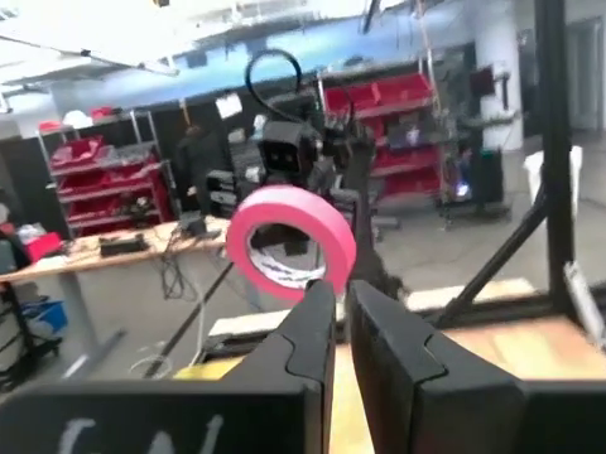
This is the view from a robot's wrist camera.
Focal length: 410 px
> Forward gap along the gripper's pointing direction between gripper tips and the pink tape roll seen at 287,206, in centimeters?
about 22.4 centimeters
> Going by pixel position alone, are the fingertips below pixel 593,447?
no
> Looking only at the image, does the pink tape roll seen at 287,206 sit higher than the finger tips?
yes
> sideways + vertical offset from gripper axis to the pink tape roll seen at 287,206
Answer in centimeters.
left 2.7 centimeters / down 3.9 centimeters
